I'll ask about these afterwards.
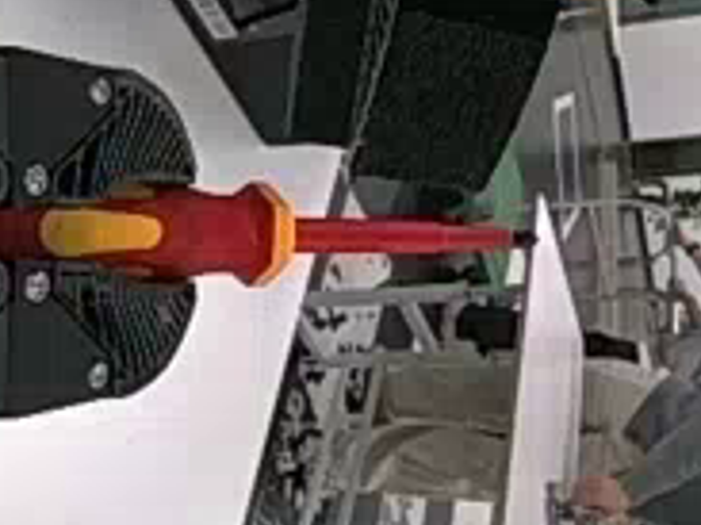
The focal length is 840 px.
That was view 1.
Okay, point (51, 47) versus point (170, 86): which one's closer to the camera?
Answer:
point (51, 47)
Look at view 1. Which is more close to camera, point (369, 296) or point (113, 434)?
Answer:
point (113, 434)
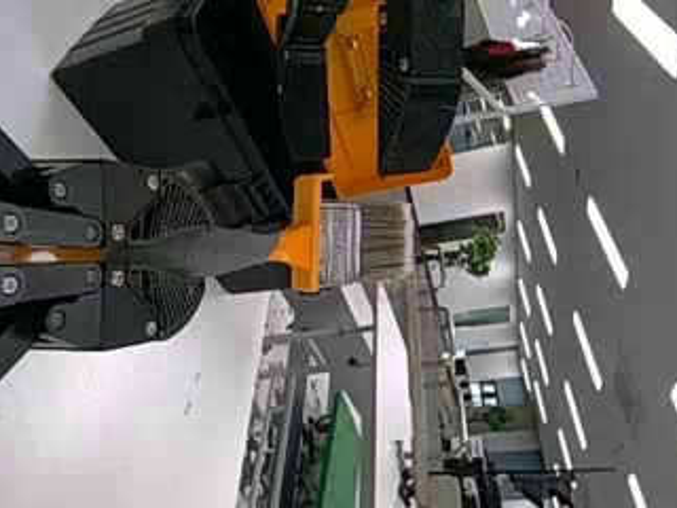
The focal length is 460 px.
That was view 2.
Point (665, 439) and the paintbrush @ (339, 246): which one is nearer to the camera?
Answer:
the paintbrush @ (339, 246)
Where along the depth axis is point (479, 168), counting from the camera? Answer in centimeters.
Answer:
922.1 cm
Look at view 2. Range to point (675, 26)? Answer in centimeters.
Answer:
317.4 cm
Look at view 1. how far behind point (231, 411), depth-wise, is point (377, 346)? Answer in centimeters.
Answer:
219.5 cm
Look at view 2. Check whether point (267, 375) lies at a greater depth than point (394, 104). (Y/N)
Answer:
Y
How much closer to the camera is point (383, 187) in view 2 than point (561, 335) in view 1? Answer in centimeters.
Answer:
116.1 cm
